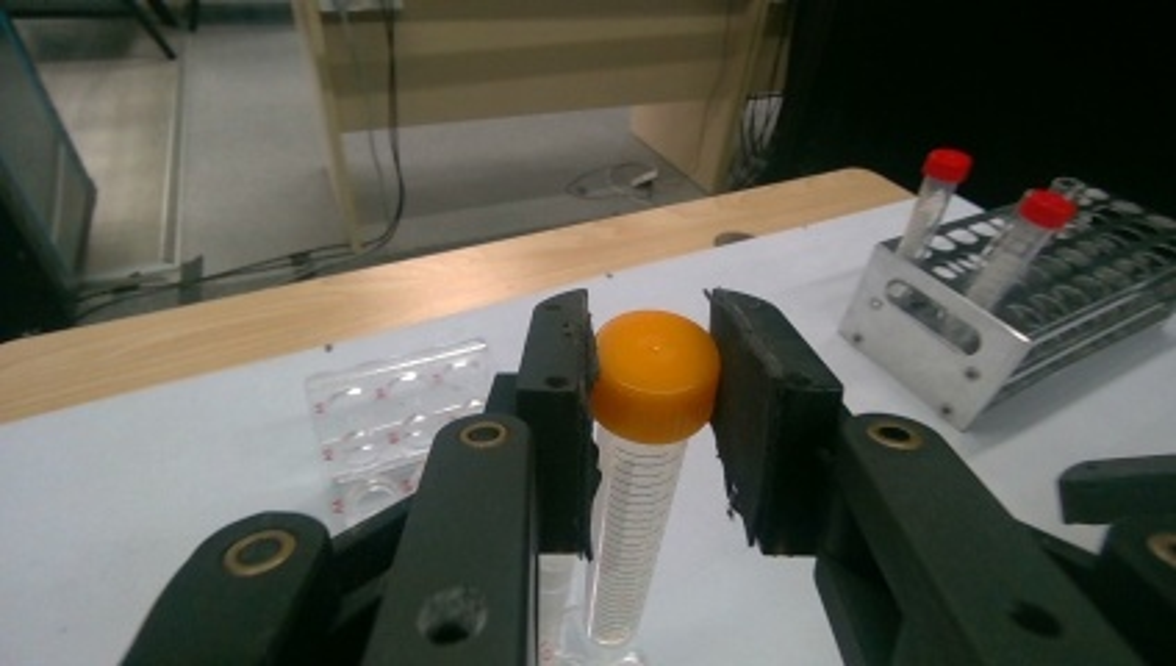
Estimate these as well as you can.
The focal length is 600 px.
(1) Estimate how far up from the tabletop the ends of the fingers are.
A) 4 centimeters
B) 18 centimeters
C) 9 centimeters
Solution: B
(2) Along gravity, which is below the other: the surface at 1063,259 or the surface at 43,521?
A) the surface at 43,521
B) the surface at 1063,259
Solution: A
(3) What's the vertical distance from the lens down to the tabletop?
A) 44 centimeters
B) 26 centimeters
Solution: B
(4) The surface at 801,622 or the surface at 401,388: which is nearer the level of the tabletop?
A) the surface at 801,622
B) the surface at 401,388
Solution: A
